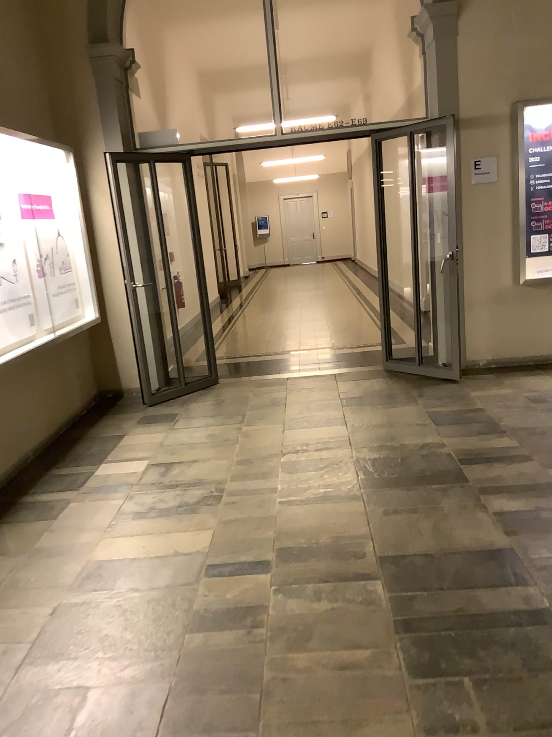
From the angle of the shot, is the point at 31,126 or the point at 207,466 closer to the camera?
the point at 207,466

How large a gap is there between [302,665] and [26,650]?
1.04 m

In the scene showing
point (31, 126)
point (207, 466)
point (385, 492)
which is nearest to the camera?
point (385, 492)

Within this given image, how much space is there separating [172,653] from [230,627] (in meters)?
0.23

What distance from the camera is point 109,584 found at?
2.65 m

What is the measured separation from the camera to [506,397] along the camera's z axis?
458 centimetres

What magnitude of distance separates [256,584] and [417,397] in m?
2.63

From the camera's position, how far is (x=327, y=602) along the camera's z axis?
7.81 feet

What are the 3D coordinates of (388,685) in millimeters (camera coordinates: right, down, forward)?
(357, 1023, 1929)

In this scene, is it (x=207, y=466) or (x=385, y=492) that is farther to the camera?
(x=207, y=466)

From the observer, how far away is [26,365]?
4176 mm

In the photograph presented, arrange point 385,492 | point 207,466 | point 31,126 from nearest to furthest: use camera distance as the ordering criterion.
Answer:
point 385,492 < point 207,466 < point 31,126

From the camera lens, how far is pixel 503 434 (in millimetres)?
3875

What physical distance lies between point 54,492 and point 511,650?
267cm

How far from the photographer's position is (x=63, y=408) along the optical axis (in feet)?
15.8

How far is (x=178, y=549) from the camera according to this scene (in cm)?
289

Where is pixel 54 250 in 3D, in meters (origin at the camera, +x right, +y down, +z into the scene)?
(-1.70, -0.85, 4.73)

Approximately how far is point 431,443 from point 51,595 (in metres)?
2.36

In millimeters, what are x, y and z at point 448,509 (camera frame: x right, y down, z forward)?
(853, 731, 3002)

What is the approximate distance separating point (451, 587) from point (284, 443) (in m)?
1.86

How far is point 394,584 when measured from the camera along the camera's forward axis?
8.02ft

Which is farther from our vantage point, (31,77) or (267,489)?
(31,77)

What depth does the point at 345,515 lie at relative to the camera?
3.05 m
